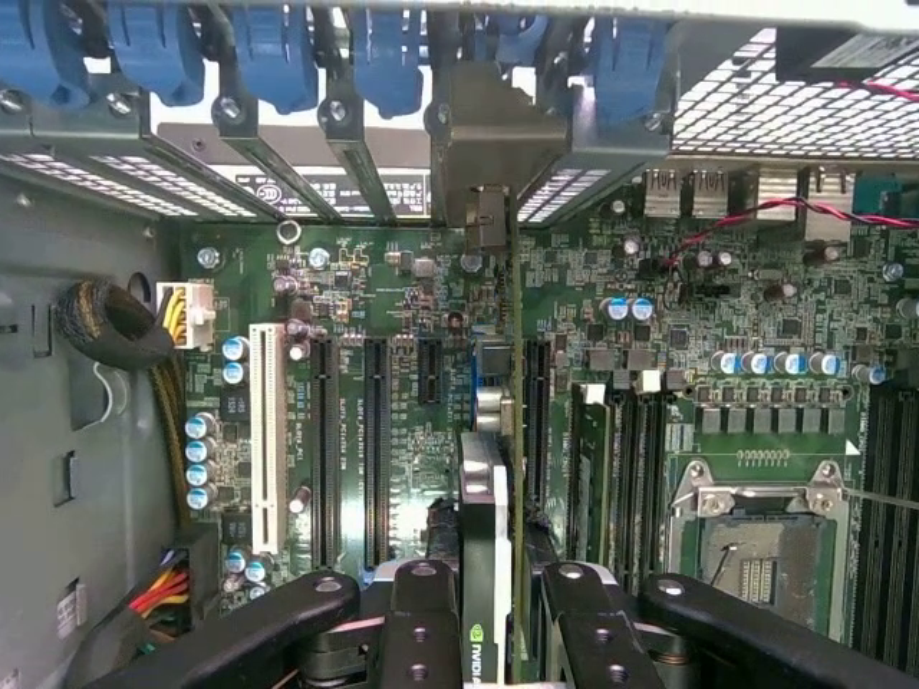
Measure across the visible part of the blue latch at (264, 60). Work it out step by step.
Real size ≈ 1.2 cm
Opposite edges: (239, 64), (311, 53)
Size in pixels = sqrt((311 - 239)^2 + (64 - 53)^2) = 73 px
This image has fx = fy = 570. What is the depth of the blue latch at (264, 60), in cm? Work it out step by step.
Depth = focal length * real size / size in pixels = 570 * 1.2 / 73 = 9.4 cm
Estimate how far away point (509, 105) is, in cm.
10.9
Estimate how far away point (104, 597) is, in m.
0.179
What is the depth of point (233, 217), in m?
0.205
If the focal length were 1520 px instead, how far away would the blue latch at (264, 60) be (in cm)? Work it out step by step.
Depth = focal length * real size / size in pixels = 1520 * 1.2 / 73 = 25.0 cm
